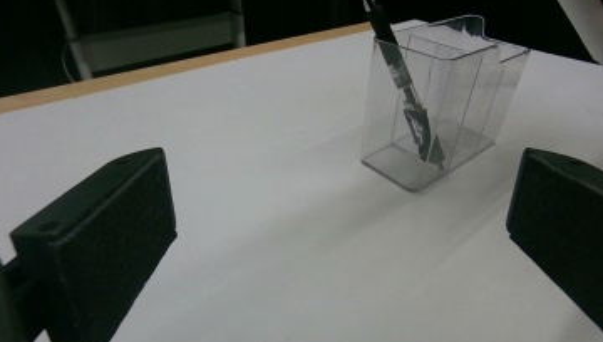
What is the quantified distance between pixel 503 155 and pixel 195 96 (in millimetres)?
321

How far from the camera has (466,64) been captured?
22.4cm

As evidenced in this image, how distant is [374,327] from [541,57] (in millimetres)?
539

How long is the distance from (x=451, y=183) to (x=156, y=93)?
329 mm

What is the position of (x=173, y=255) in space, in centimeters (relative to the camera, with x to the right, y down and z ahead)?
(-7.8, 5.2, 22.2)

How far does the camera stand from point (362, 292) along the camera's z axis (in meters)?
0.200

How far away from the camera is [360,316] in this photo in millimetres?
188

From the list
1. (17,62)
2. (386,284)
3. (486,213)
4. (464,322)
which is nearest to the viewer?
(464,322)

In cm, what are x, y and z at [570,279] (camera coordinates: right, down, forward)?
(5.5, 2.2, 7.2)

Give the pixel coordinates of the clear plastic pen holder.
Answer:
[438, 111]

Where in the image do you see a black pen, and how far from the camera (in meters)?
(399, 79), 0.241 meters

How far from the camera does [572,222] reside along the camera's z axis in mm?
71

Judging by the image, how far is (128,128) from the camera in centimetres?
35.2

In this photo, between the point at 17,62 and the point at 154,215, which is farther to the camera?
the point at 17,62

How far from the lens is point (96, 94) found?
41.3 centimetres

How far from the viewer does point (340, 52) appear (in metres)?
0.544

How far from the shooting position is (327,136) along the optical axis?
341 mm

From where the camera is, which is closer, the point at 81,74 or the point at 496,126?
the point at 496,126

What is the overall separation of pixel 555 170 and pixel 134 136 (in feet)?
1.106
